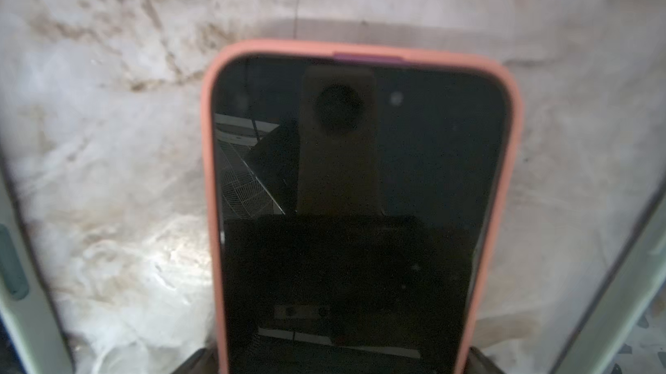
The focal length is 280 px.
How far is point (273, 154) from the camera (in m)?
0.066
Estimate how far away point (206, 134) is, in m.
0.065
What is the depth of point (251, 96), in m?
0.062
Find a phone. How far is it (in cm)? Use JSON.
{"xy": [359, 143], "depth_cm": 6.6}
